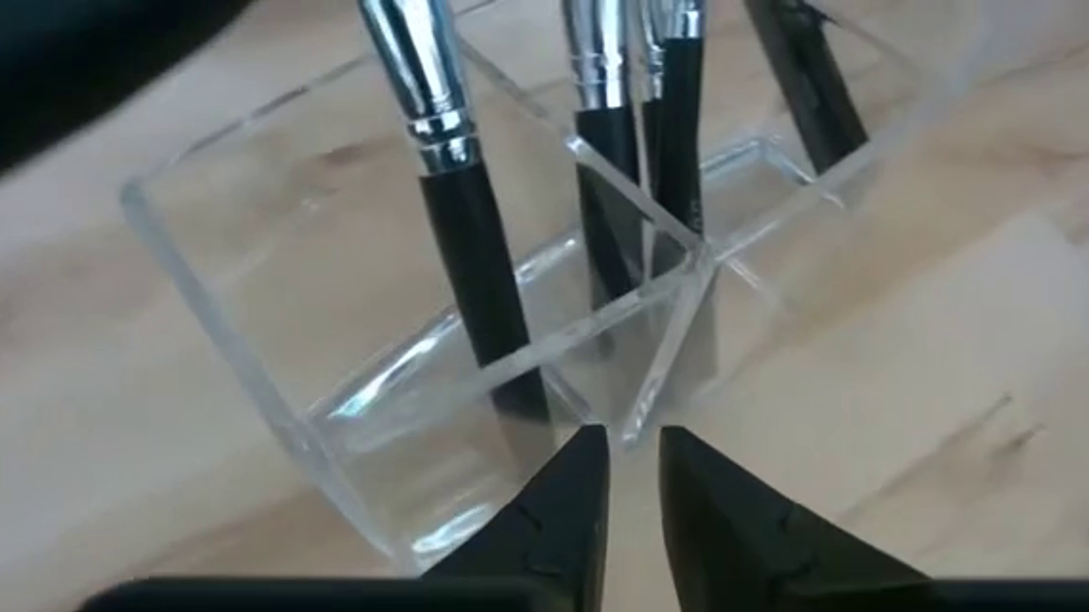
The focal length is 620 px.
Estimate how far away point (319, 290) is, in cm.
17.2
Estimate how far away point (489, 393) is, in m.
0.141
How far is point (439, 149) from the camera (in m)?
0.120
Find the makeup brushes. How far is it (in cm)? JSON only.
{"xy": [451, 191], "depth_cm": 12.3}
